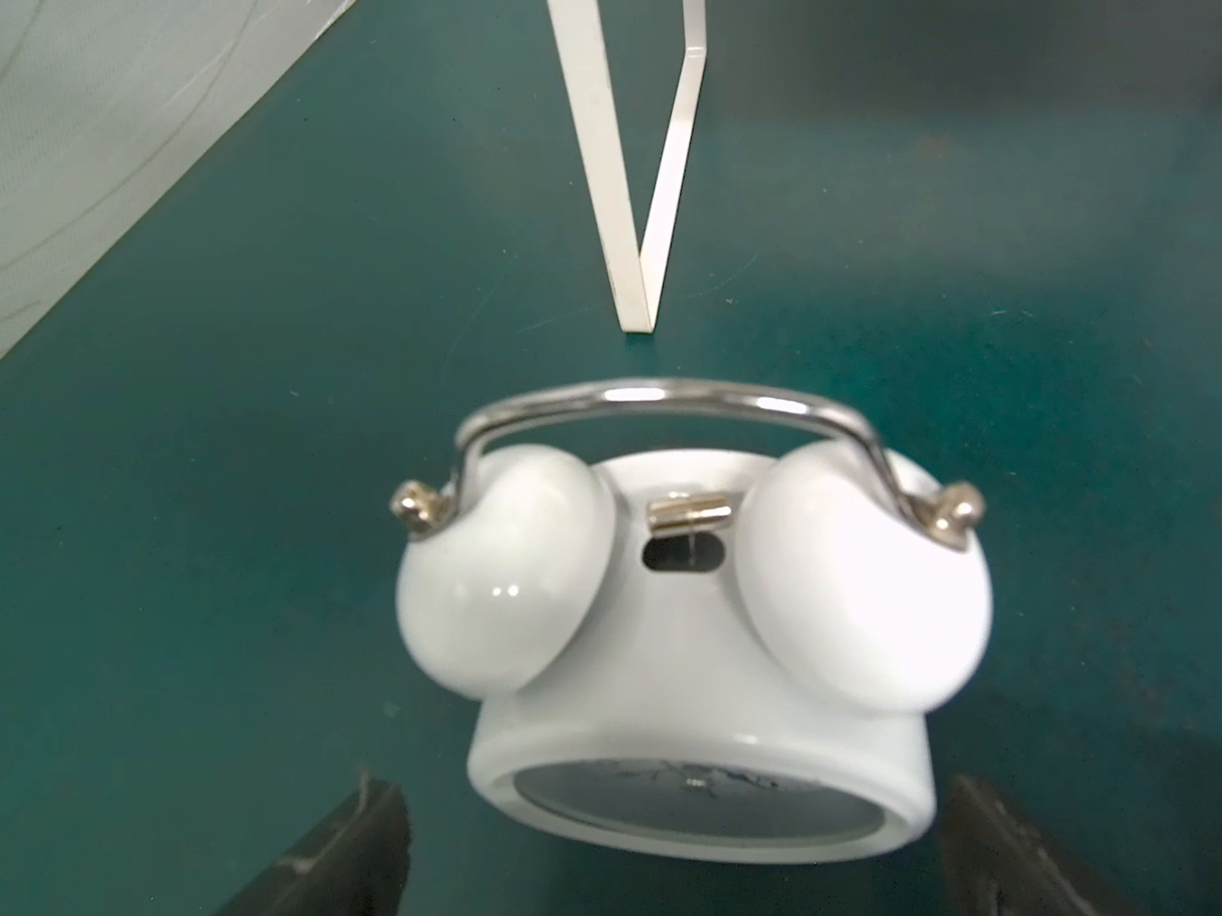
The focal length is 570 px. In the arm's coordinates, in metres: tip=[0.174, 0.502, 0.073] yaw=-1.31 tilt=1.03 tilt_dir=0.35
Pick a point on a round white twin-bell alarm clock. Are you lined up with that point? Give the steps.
Round white twin-bell alarm clock: pixel (706, 622)
Spot straight below the gripper: (709, 849)
Gap right in the picture ≈ 0.006 m
Gap up in the picture ≈ 0.024 m
Picture right, in the arm's axes = (cos(yaw), sin(yaw)) = (cos(-1.31), sin(-1.31)) = (0.258, -0.966)
Picture up, in the arm's axes = (-sin(yaw), cos(yaw)) = (0.966, 0.258)
Move = gap right × picture right + gap up × picture up = 0.006 × (0.258, -0.966) + 0.024 × (0.966, 0.258) = (0.025, 0.000) m
New position = tip + move = (0.174, 0.502) + (0.025, 0.000) = (0.199, 0.502) m
Length of the move = √(0.025² + 0.000²) = 0.025 m
Lined up (within 0.02 m)? 0.025 ≥ 0.02, so no
